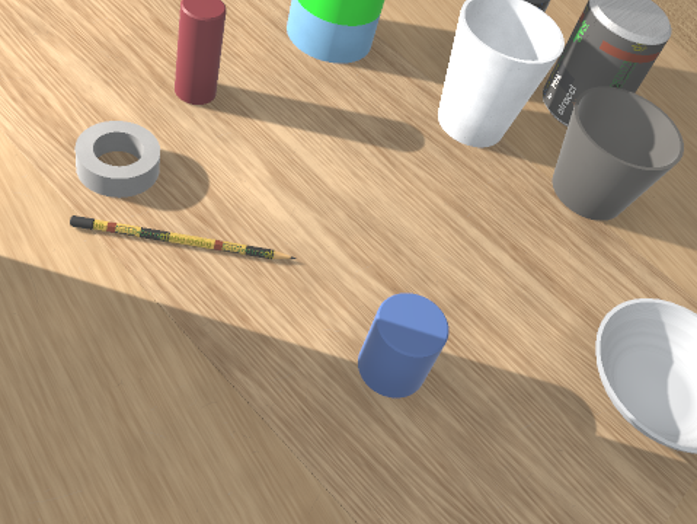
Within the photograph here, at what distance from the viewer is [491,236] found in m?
0.60

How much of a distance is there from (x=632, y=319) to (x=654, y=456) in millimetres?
95

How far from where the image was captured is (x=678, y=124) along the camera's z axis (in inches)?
29.45

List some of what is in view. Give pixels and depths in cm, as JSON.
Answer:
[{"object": "pencil", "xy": [175, 237], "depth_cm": 53.6}, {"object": "cylinder", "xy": [402, 345], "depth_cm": 46.6}, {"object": "cup", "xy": [623, 136], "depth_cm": 65.0}]

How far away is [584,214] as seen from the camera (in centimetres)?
63.7

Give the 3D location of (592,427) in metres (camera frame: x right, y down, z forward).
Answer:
(0.160, 0.108, 0.522)

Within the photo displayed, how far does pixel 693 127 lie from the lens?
2.462ft

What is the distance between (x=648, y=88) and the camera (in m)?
0.77

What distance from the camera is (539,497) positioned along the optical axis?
1.590 feet

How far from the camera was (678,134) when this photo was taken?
0.61 meters

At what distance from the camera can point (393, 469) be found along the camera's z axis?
18.77 inches

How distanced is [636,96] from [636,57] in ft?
0.11

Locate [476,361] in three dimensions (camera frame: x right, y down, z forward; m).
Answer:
(0.085, 0.066, 0.534)
